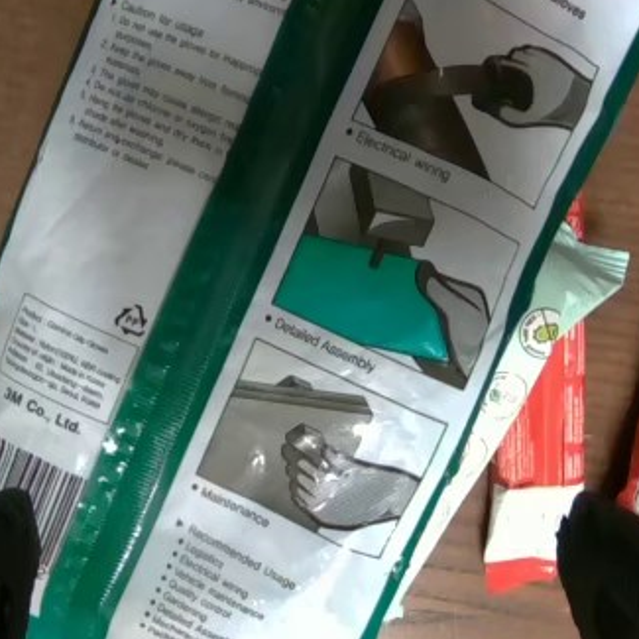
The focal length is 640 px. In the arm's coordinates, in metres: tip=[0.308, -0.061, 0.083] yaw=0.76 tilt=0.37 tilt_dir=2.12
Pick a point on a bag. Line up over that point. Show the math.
Bag: at (231, 352)
Going straight down, the gripper lands at: (269, 423)
Gap right in the picture ~ -0.009 m
Gap up in the picture ~ 0.017 m
Picture right, in the arm's axes = (cos(yaw), sin(yaw)) = (cos(0.76), sin(0.76)) = (0.725, 0.689)
Picture up, in the arm's axes = (-sin(yaw), cos(yaw)) = (-0.689, 0.725)
Move = gap right * picture right + gap up * picture up = -0.009 * (0.725, 0.689) + 0.017 * (-0.689, 0.725) = (-0.018, 0.006) m
New position = tip + move = (0.308, -0.061) + (-0.018, 0.006) = (0.290, -0.055) m
Length of the move = sqrt((-0.018)**2 + 0.006**2) = 0.019 m
Lined up before the move (within 0.02 m)? 0.019 < 0.02, so yes
